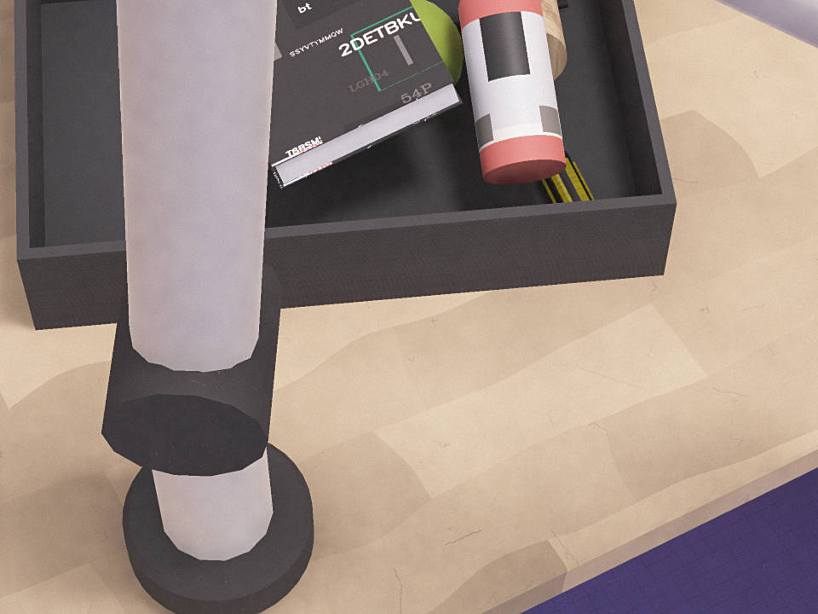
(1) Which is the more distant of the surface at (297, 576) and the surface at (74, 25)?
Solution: The surface at (74, 25).
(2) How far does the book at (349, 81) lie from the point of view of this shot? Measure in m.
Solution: 1.27 m.
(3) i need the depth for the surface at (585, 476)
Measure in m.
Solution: 1.24 m.
